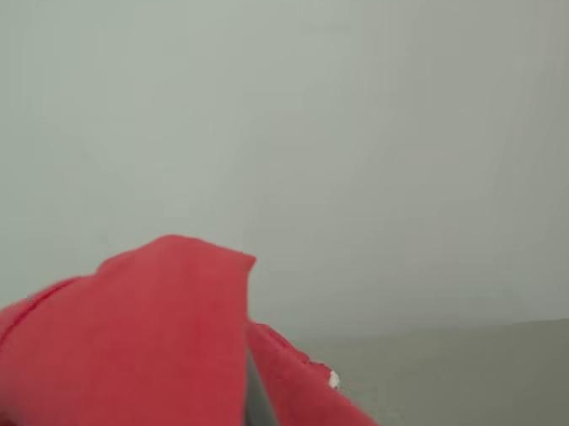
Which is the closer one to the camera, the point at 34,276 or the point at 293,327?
the point at 34,276

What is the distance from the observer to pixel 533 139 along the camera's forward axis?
3.252 ft

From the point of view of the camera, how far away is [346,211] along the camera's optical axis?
0.87 meters

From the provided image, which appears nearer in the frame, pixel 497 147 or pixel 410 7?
pixel 410 7

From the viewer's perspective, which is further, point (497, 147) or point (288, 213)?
point (497, 147)

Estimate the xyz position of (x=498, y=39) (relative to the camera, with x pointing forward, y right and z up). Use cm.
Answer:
(91.0, 40.4, 33.5)

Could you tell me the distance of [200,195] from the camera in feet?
2.47

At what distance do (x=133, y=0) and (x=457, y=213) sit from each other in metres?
0.76

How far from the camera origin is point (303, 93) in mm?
787

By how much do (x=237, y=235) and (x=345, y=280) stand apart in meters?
0.26

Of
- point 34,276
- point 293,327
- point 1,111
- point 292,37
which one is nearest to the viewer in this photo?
point 1,111

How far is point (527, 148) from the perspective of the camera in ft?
3.25

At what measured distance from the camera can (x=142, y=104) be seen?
68.3cm

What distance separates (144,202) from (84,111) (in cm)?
18.7

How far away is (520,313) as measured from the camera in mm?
1091

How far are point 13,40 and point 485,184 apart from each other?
947mm

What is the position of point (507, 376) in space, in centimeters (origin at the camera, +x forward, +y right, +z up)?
(53.4, 25.4, -19.1)

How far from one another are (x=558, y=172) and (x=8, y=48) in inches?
44.41

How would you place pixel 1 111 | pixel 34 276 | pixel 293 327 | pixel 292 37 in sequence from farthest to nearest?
pixel 293 327, pixel 292 37, pixel 34 276, pixel 1 111

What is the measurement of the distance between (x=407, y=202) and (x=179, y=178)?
46.9cm

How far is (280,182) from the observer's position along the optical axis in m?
0.81

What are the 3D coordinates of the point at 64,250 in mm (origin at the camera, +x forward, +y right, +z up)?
(676, -393, -66)

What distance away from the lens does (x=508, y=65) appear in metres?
0.93
